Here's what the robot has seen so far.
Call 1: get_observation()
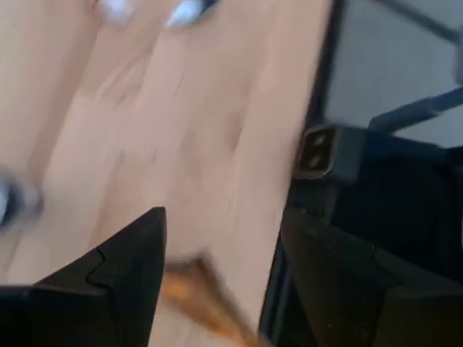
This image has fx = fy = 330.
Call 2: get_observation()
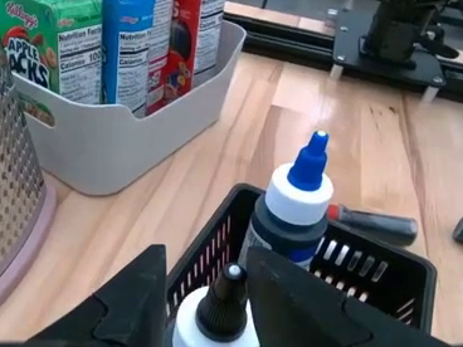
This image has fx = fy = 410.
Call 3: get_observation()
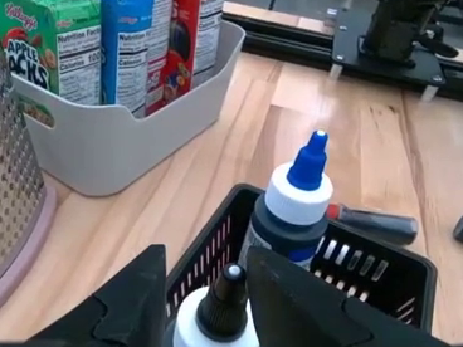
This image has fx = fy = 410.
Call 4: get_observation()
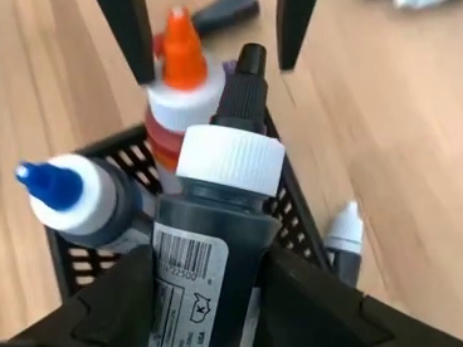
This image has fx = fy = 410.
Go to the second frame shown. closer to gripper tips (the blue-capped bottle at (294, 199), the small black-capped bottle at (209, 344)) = The small black-capped bottle
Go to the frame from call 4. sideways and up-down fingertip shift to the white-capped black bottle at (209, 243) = Left by 0.1 inches; up by 0.5 inches
